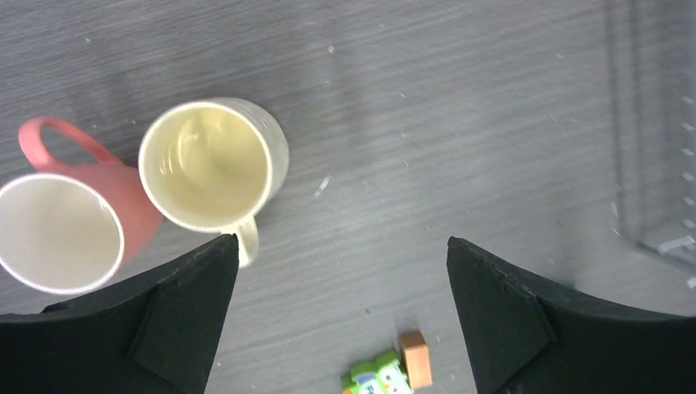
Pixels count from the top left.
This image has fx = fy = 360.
If x increases rightward in the image, is the image x of the cream mug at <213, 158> minus the image x of the orange block at <414, 346> negative or positive? -> Negative.
If the photo were rotated 180 degrees, which side would the cream mug end up on, right or left? -> Right.
In an image editor, if I drag the gripper horizontally until it overlaps the orange block at <414, 346>, which direction, left or right, do I drag? -> Right.
